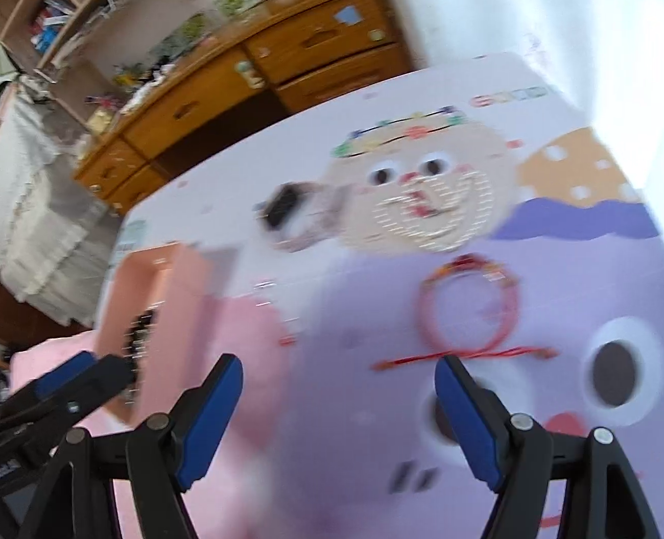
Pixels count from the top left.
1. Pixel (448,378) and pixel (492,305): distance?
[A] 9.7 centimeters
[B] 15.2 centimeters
A
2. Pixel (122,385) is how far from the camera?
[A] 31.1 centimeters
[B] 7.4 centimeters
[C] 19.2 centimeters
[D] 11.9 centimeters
D
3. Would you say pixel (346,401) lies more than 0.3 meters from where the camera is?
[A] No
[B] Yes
A
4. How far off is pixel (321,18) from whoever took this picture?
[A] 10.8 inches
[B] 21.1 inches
B
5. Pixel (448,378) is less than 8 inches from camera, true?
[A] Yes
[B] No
A
